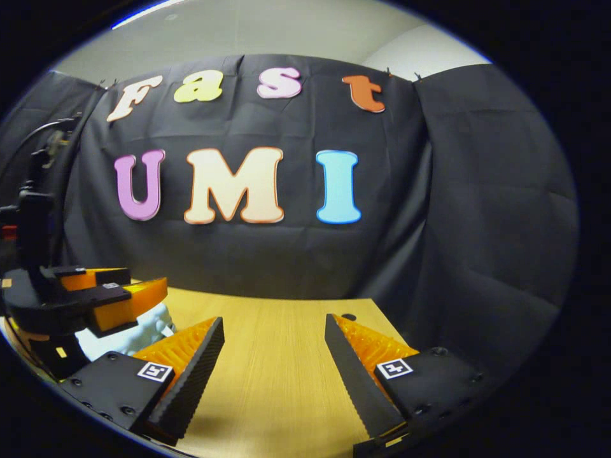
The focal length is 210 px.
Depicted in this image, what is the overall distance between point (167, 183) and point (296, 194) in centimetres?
49.7

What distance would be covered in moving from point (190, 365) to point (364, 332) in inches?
4.16

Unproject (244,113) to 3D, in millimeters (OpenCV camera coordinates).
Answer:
(-224, -534, 671)

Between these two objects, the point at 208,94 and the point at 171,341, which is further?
the point at 208,94

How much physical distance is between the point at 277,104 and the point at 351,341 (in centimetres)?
89.4

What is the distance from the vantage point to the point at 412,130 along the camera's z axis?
0.757 meters

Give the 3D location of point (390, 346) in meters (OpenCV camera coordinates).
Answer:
(0.053, 0.076, 0.093)

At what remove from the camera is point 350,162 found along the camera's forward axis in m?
0.732

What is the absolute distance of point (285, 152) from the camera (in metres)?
0.704

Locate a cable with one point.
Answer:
[44, 127]

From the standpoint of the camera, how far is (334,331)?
0.129m

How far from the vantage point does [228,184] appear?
26.34 inches

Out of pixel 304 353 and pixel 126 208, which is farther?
pixel 126 208

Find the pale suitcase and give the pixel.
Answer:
[149, 331]

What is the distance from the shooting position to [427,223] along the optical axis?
0.796m

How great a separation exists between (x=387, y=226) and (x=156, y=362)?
836 millimetres

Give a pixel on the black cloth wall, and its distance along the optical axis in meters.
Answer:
[275,254], 0.723 meters

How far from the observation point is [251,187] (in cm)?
68.6

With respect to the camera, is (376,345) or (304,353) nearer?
(376,345)

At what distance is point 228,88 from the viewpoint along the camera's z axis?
647 mm
